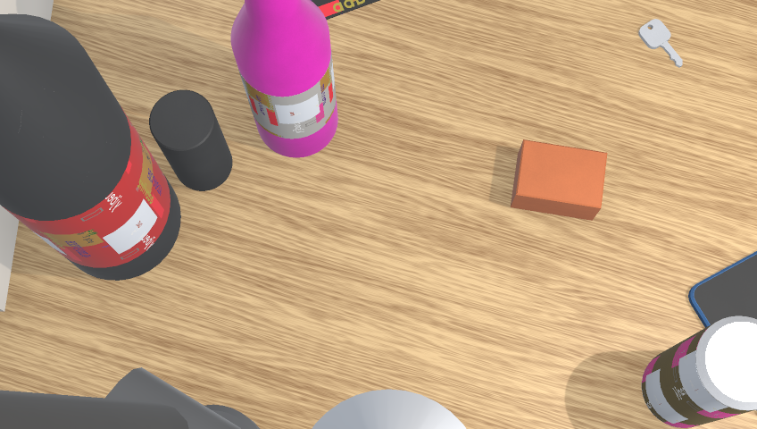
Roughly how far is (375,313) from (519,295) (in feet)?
0.334

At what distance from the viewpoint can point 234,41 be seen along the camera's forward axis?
621mm

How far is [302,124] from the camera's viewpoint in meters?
0.693

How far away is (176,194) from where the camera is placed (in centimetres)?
74.6

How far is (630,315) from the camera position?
722 millimetres

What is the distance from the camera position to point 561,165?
0.717 meters

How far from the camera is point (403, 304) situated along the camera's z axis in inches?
28.51

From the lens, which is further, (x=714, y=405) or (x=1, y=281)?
(x=1, y=281)

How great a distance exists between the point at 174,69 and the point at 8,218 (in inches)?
6.40

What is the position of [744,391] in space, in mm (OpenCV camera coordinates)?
(202, 98, 575)

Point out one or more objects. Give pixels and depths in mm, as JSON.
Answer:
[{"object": "key", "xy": [659, 39], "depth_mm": 776}, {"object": "can", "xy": [705, 375], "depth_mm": 578}]

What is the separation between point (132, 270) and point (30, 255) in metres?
0.081

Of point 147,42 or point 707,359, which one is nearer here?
point 707,359

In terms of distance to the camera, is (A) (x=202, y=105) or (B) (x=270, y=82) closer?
(B) (x=270, y=82)

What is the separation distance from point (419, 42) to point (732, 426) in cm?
35.2

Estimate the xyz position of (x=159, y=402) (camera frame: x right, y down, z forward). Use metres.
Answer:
(-0.105, 0.090, 0.497)

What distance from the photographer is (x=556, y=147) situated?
0.721 metres

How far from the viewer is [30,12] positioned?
0.733m
